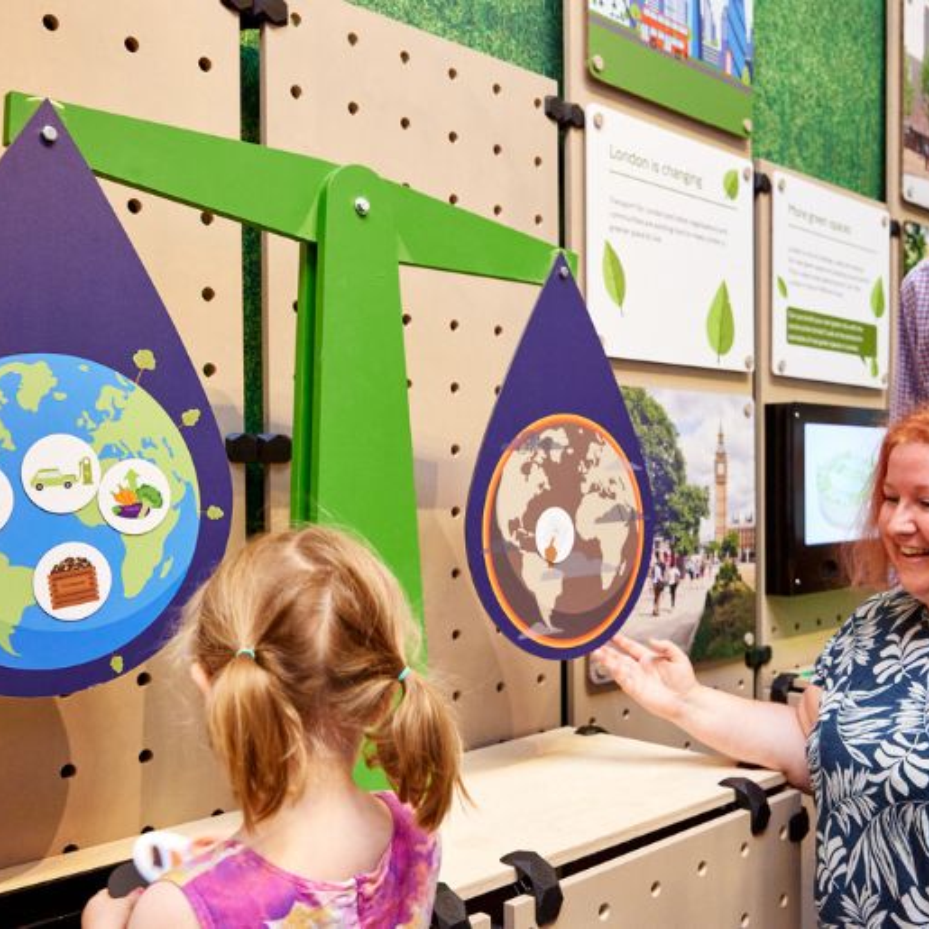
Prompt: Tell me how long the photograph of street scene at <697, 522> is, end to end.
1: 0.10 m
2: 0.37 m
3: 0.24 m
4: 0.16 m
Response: 2

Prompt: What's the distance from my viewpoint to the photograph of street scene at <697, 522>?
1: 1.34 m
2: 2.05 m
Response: 2

